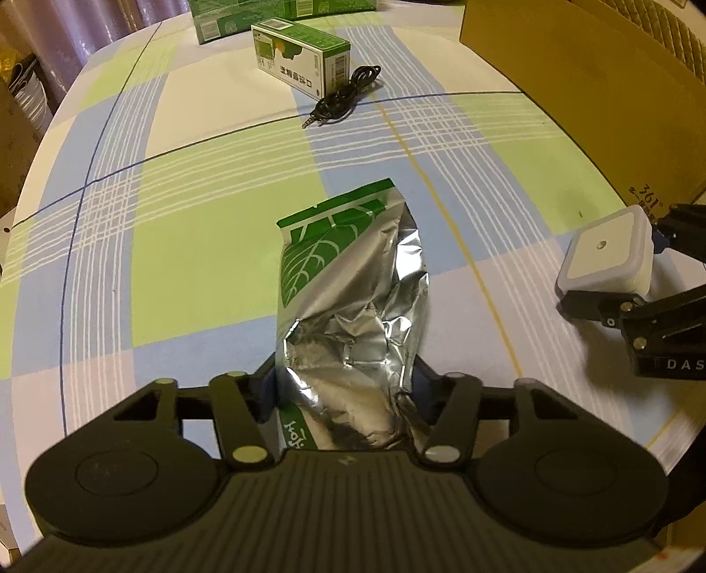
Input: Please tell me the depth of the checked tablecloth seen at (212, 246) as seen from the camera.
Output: approx. 202mm
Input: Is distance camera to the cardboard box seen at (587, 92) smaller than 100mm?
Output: no
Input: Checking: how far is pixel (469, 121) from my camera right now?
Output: approx. 255mm
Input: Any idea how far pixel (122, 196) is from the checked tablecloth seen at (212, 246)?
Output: approx. 115mm
